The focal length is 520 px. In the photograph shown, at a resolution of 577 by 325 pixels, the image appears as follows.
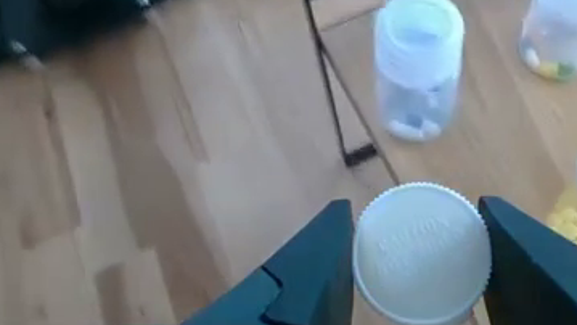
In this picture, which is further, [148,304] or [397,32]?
[148,304]

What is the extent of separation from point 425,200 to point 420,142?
13.0cm

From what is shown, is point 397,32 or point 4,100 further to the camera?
point 4,100

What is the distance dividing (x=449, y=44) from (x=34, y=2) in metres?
0.418

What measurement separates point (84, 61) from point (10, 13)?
0.239 ft

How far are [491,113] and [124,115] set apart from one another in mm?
311

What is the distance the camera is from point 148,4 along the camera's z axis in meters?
0.467

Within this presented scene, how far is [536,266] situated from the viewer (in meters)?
0.070

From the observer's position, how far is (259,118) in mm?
415

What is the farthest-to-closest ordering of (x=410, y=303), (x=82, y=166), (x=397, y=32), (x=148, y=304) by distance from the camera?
(x=82, y=166) → (x=148, y=304) → (x=397, y=32) → (x=410, y=303)

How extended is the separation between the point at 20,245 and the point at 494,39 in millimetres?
354

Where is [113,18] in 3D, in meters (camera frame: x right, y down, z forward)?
(-0.149, -0.125, 0.471)

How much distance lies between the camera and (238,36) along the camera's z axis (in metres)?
0.454

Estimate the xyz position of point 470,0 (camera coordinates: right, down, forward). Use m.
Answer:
(0.092, -0.081, 0.247)

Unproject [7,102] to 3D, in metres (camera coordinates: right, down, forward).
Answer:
(-0.229, -0.051, 0.467)

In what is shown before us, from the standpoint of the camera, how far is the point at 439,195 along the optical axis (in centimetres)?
9.5

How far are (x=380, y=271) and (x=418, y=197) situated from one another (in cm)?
1.5

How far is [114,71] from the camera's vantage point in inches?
18.15

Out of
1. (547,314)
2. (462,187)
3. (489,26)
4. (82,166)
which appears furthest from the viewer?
(82,166)

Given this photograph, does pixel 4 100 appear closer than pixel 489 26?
No

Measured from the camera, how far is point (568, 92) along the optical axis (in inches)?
8.53

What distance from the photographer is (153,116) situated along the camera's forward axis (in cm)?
43.4

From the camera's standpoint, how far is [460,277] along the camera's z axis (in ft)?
0.293
